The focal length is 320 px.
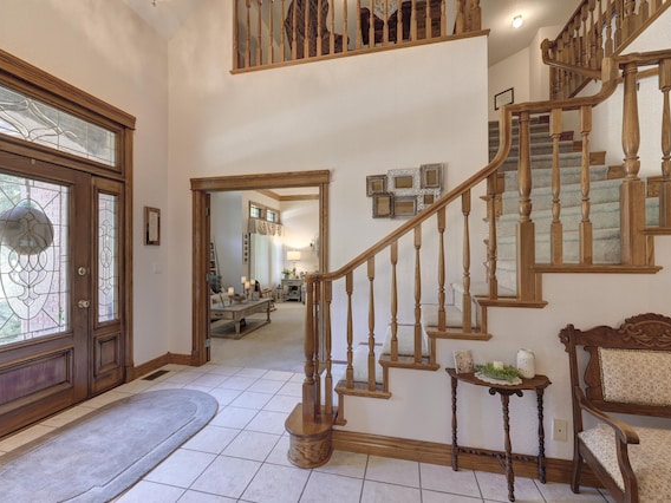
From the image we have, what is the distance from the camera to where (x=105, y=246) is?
3031 mm

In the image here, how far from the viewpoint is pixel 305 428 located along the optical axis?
1996 millimetres

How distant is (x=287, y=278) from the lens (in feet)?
30.8

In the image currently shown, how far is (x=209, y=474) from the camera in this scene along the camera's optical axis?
187 cm

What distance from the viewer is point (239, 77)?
3.65 metres

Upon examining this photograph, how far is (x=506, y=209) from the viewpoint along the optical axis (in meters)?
3.11

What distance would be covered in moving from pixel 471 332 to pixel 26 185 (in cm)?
338

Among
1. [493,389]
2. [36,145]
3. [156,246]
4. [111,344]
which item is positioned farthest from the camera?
[156,246]

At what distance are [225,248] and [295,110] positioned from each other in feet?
15.9

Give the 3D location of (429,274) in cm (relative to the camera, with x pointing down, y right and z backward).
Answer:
(22, 90, -316)

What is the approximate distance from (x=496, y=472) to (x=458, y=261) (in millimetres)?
1704

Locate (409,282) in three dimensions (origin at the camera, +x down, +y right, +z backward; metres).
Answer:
(0.31, 0.72, -3.20)

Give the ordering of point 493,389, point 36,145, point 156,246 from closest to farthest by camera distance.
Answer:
point 493,389, point 36,145, point 156,246

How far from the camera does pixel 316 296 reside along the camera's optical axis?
6.97ft

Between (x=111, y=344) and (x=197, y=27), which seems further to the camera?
(x=197, y=27)

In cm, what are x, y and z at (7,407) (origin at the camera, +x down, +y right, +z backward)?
(114, -238, -219)

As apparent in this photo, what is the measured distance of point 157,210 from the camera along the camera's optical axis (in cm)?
361

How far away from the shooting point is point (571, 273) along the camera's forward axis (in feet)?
6.12

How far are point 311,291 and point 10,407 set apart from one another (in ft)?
7.83

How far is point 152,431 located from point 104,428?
0.39m

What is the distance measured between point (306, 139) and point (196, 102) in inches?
58.9

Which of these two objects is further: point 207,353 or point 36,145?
point 207,353
